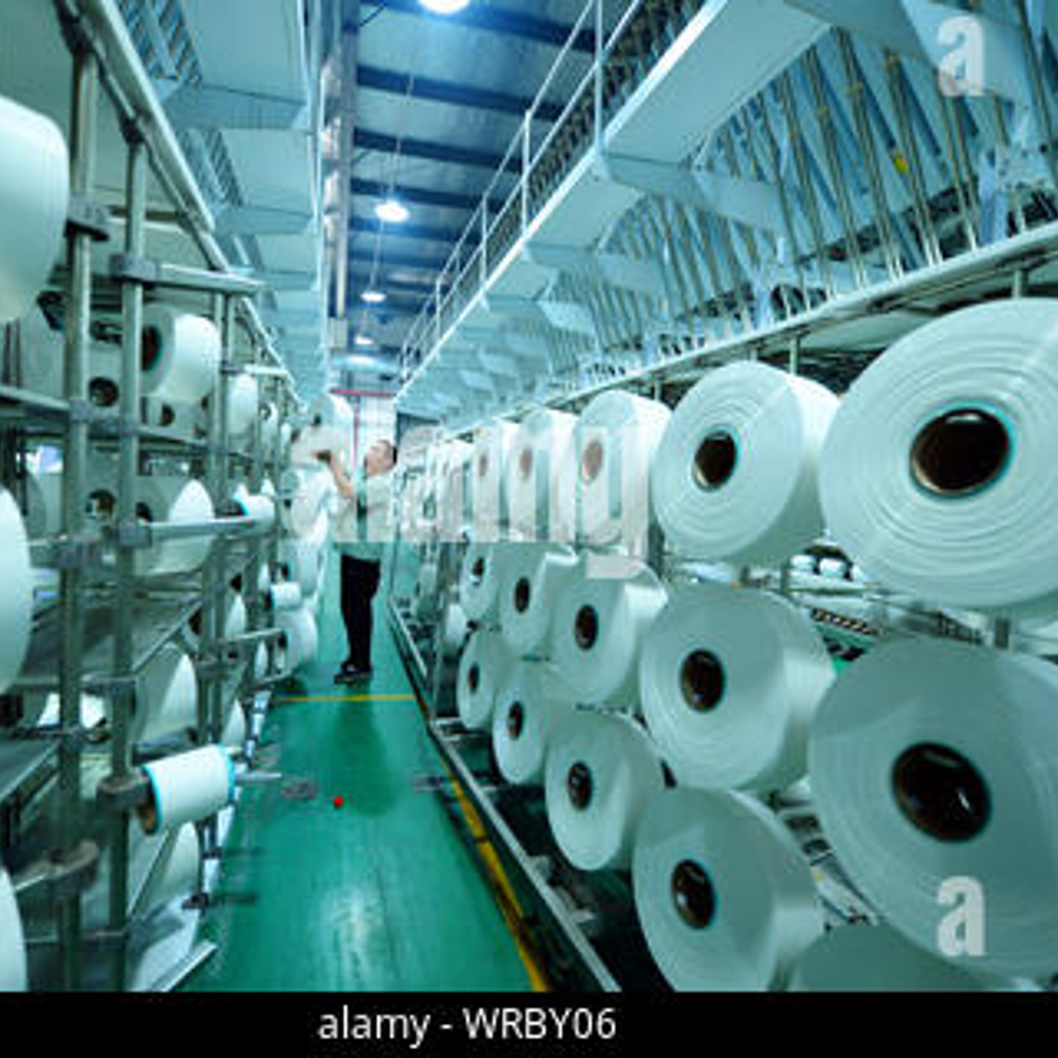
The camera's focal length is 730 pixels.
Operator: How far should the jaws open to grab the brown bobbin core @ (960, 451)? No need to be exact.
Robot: Approx. 85 mm
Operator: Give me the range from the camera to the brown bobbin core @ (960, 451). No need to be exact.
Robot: Approx. 605 mm
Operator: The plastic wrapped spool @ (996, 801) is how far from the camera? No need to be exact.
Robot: Approx. 559 mm
